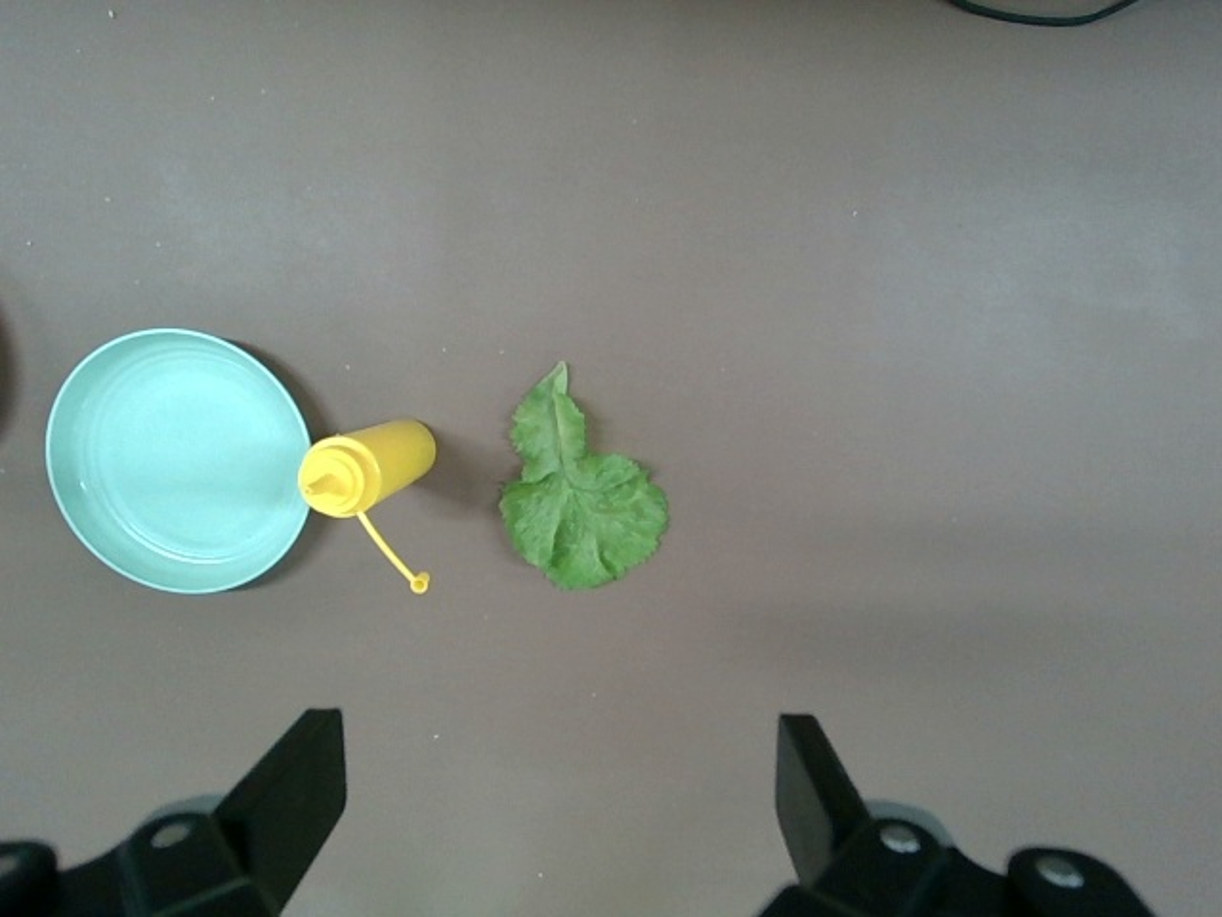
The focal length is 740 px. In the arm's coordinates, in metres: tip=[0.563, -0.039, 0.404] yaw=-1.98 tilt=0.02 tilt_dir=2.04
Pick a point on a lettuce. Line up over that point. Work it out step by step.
Lettuce: at (579, 501)
Spot straight below the gripper: (602, 473)
Error right in the image ≈ -0.018 m
Error up in the image ≈ -0.022 m
Image right, in the arm's axes = (cos(yaw), sin(yaw)) = (cos(-1.98), sin(-1.98)) = (-0.398, -0.917)
Image up, in the arm's axes = (-sin(yaw), cos(yaw)) = (0.917, -0.398)
Move = error right · image right + error up · image up = -0.018 · (-0.398, -0.917) + (-0.022) · (0.917, -0.398) = (-0.013, 0.025) m
Target = tip + move = (0.563, -0.039) + (-0.013, 0.025) = (0.550, -0.014) m
Length of the move = √((-0.013)² + 0.025²) = 0.028 m
Lined up before moving (within 0.02 m)? 0.028 ≥ 0.02, so no
